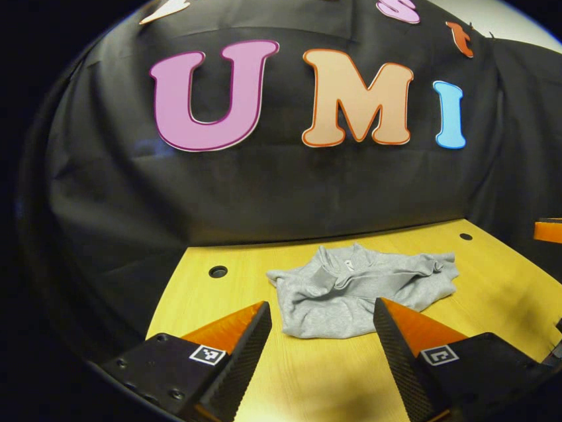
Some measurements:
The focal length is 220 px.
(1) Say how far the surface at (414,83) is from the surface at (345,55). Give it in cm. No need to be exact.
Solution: It comes to 23cm.
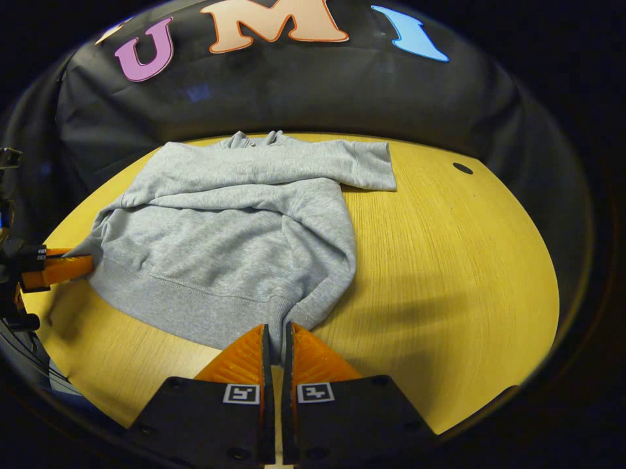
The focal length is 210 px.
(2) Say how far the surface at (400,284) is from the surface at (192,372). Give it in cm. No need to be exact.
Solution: It comes to 19cm.
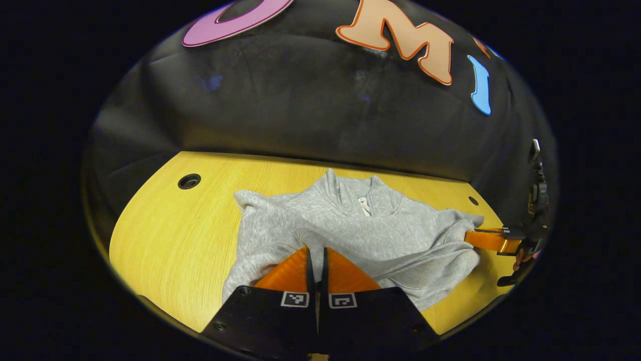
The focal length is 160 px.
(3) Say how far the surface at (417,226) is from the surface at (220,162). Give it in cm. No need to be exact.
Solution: It comes to 42cm.
